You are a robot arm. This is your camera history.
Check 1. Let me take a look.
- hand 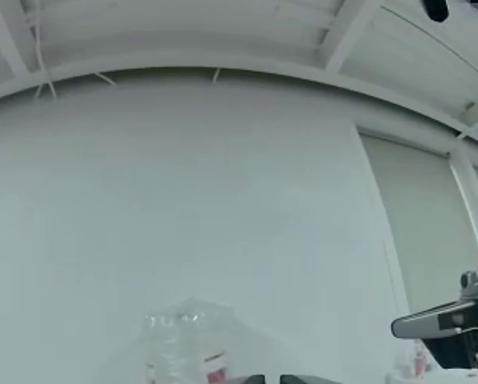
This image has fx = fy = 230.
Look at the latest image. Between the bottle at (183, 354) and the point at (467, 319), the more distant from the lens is the bottle at (183, 354).
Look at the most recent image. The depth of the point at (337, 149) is 52.2 in.
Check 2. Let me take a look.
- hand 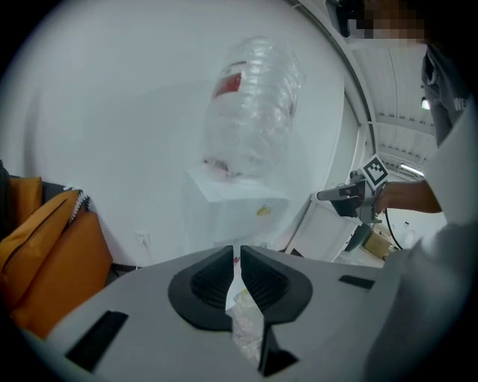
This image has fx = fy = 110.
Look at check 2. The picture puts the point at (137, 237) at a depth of 18.6 in.
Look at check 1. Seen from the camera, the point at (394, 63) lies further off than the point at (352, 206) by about 11.9 in.
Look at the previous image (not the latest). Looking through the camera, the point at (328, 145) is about 52.3 in away.
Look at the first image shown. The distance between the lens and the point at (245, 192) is 42.6 in.
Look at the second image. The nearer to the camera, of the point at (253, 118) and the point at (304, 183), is the point at (253, 118).
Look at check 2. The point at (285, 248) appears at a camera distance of 44.3 in.
